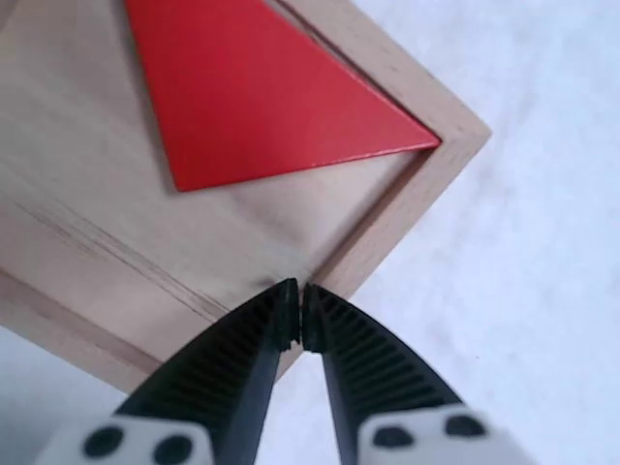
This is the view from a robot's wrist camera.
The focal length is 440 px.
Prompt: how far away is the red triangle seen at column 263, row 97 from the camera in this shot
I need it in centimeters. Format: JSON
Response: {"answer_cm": 10.8}

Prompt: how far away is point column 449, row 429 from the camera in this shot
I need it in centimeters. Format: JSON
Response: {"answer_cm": 7.4}

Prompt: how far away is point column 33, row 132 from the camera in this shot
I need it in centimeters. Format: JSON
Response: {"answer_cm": 11.0}

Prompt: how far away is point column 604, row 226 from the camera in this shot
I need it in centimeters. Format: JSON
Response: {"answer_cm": 13.2}

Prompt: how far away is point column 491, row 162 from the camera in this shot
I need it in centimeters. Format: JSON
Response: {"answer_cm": 12.4}

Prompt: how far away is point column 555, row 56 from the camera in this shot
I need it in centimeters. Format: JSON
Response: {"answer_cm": 11.7}

